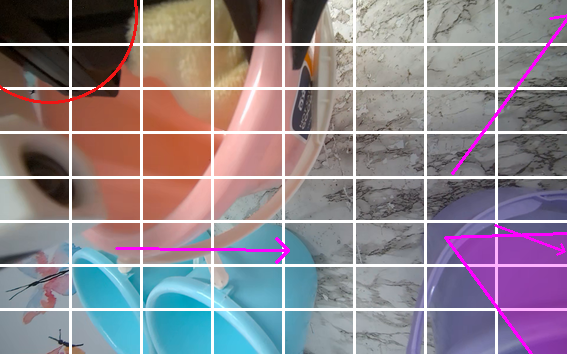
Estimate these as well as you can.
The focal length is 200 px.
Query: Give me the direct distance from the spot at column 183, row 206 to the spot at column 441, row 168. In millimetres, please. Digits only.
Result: 277
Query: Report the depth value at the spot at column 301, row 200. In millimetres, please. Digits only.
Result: 328
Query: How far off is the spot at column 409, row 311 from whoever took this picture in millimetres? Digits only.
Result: 300
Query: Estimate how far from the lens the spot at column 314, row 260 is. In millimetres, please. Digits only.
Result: 348
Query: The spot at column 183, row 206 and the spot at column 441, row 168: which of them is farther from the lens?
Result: spot at column 441, row 168
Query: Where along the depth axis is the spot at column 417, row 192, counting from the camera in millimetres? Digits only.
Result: 253
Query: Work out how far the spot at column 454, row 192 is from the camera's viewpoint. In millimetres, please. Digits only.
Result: 236
